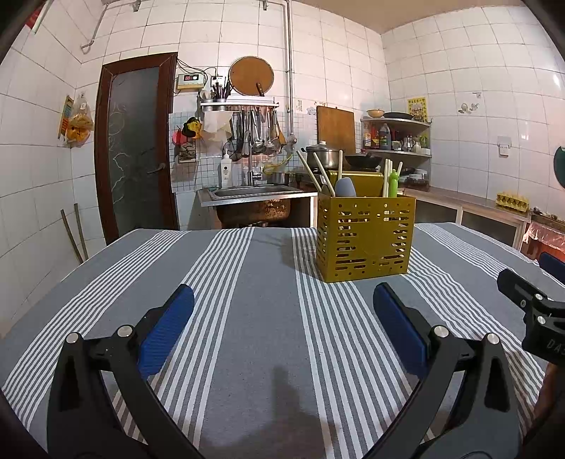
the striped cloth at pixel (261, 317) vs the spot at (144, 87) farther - The spot at (144, 87)
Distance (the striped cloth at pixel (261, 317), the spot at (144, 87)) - 176.3 cm
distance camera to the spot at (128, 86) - 108.0 cm
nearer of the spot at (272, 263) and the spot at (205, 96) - The spot at (272, 263)
